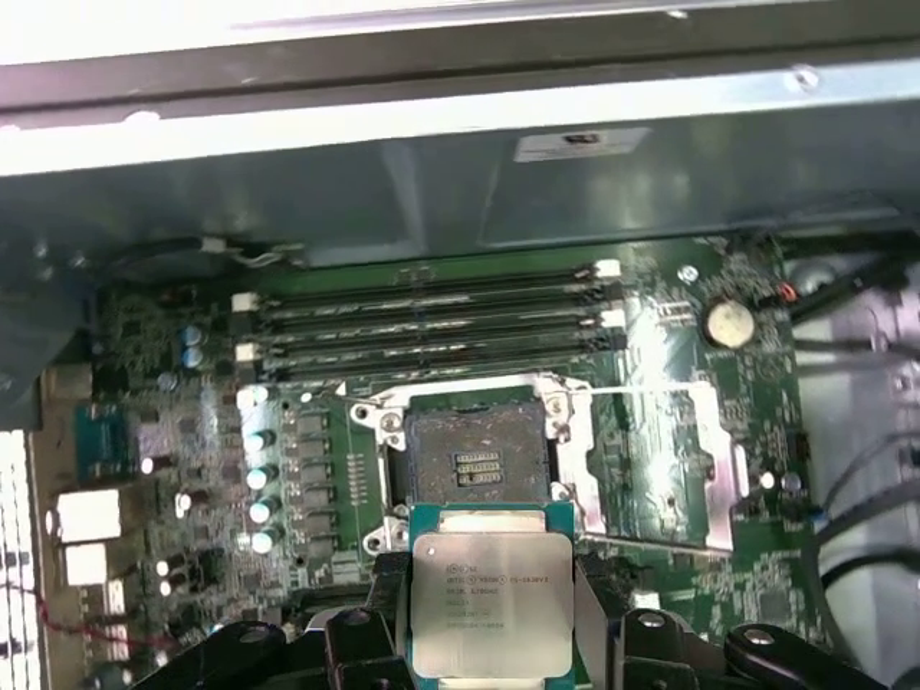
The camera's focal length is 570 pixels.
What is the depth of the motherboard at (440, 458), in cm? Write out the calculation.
Actual size ≈ 29.7 cm
Edges: (86, 481), (800, 436)
Size in pixels = √((800 − 86)² + (481 − 436)²) = 715 px
Depth = focal length × actual size / size in pixels = 570 × 29.7 / 715 = 23.7 cm
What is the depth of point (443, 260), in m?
0.24
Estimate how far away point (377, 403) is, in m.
0.24
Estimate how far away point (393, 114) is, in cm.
9.7
